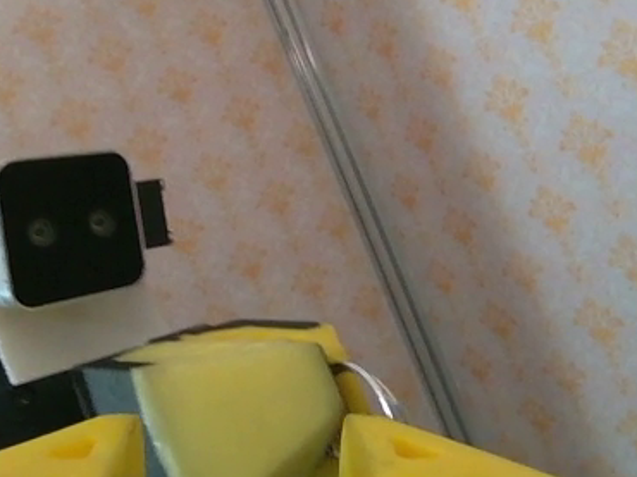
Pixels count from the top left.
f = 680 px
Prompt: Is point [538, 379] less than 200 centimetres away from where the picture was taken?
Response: yes

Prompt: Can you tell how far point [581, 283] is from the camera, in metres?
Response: About 0.72 metres.

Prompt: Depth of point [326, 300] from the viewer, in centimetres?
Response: The camera is 93 centimetres from point [326, 300].

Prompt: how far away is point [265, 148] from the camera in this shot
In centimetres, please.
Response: Around 91 centimetres.

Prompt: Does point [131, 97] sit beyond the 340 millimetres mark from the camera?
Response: yes

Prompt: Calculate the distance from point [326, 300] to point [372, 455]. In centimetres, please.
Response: Looks like 85 centimetres.

